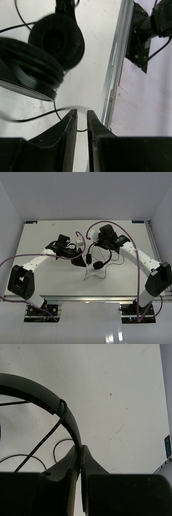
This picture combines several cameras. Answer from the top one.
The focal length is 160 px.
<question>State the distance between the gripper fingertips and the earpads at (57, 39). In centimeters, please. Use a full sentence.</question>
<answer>The distance separating the earpads at (57, 39) from the fingertips is 9.4 cm.</answer>
